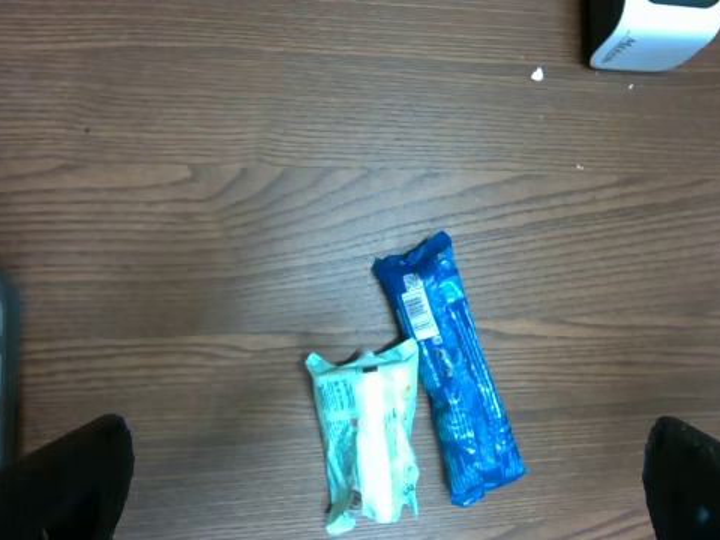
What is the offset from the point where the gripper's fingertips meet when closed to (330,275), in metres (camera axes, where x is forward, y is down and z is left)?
(0.273, -0.030, 0.025)

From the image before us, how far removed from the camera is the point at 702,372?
411mm

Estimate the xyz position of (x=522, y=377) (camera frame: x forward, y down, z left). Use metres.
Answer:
(0.386, 0.087, -0.132)

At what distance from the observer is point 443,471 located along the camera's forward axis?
14.71 inches

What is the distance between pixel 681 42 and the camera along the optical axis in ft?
1.214

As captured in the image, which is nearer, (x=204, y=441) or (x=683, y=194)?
(x=204, y=441)

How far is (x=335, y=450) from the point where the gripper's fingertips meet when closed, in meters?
0.266

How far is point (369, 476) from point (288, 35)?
326 mm

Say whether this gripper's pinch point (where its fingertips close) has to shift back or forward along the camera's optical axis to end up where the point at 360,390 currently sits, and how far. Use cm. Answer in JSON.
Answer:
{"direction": "forward", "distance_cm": 23.6}

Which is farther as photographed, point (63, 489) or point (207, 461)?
point (207, 461)

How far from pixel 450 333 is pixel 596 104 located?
0.241 meters

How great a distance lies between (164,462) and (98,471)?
0.290 metres

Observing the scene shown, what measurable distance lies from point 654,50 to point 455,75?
16.3 centimetres

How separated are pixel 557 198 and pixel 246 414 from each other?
0.979 ft

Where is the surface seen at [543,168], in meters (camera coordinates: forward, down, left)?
(0.398, -0.084, -0.153)

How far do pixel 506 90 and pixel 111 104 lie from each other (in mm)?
301

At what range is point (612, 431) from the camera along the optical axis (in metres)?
0.396

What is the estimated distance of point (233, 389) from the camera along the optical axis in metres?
0.354

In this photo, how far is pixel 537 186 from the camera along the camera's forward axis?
396 mm

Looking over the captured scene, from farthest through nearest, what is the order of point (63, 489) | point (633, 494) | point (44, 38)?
1. point (633, 494)
2. point (44, 38)
3. point (63, 489)

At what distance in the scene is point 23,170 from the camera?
1.117 ft

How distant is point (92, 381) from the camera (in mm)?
341

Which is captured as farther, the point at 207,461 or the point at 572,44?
the point at 572,44

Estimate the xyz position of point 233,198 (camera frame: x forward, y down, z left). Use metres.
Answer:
(0.360, -0.052, 0.092)

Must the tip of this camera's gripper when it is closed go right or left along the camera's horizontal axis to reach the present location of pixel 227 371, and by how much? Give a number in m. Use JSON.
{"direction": "left", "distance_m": 0.098}

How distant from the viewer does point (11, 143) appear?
34.0cm

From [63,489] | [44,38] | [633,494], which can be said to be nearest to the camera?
[63,489]
